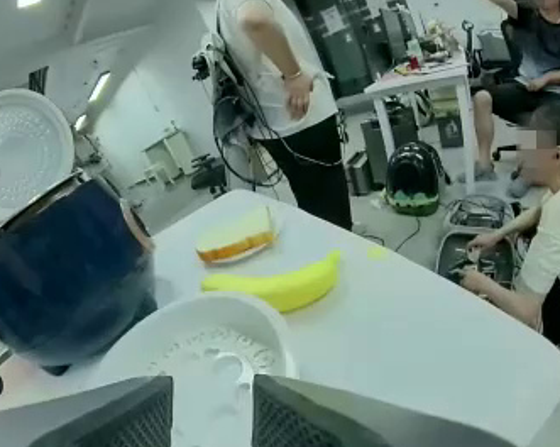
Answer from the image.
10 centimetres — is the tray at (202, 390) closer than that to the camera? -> no
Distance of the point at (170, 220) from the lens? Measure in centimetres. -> That's 299.3 centimetres.
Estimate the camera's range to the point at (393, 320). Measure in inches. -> The camera is 8.4 inches from the point at (393, 320).
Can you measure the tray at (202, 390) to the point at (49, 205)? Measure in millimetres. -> About 256 millimetres apart.
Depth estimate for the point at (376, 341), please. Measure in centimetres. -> About 20.1 centimetres.
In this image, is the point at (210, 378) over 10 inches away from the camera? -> no
